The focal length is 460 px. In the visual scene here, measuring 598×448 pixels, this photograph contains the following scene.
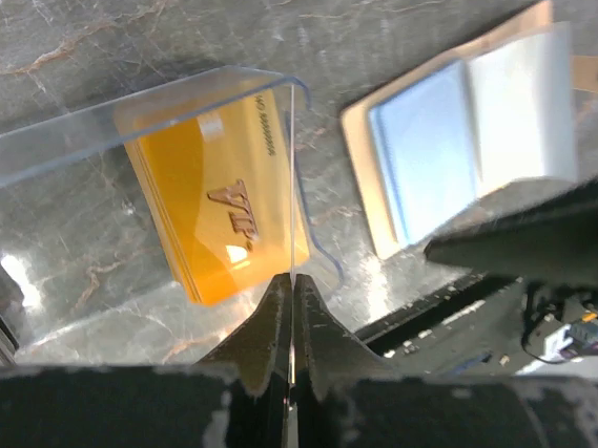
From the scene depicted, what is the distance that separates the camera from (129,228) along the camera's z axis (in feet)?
0.685

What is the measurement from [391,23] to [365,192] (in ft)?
0.295

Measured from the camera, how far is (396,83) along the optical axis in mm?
245

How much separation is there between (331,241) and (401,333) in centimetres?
11.6

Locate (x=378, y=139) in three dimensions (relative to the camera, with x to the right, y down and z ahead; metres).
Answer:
(0.042, -0.045, 0.243)

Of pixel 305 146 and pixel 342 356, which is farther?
pixel 305 146

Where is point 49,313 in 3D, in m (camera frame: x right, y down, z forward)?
(-0.113, 0.041, 0.206)

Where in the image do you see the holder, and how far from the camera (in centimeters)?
(358,133), 24.1 centimeters

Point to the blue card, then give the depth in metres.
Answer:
(418,149), 0.257 metres

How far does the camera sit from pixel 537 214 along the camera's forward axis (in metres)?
0.151

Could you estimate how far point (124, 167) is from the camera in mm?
198

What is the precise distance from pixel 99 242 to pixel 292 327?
0.138 metres

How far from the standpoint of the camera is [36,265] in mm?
196

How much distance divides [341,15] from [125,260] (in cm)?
15.6

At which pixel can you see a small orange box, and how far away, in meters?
[220,201], 0.183 meters

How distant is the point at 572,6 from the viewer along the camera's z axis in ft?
0.958

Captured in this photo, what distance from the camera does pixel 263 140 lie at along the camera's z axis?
18.3 cm

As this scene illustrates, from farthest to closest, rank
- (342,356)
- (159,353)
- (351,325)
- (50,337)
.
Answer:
(351,325)
(159,353)
(50,337)
(342,356)

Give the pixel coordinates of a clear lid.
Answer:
[162,112]

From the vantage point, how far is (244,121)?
6.91 inches

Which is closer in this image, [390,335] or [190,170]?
[190,170]
